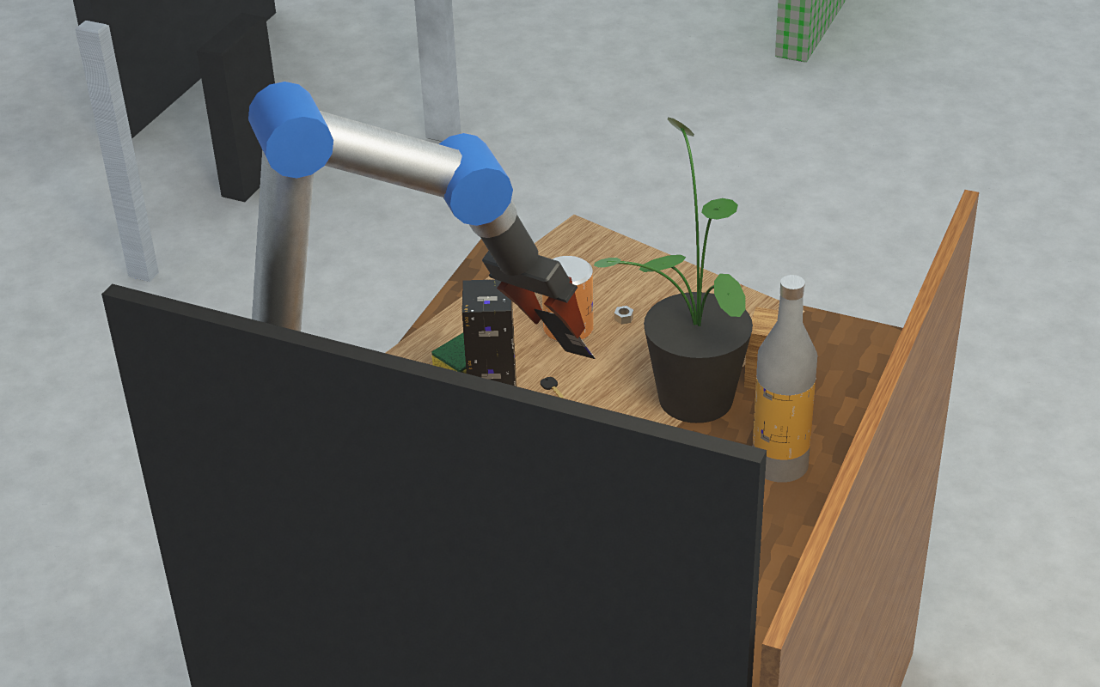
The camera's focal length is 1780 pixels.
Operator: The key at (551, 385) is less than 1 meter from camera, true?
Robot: No
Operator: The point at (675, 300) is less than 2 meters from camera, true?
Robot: No
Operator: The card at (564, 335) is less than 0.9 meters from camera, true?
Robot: No
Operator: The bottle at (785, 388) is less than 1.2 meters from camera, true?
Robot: No
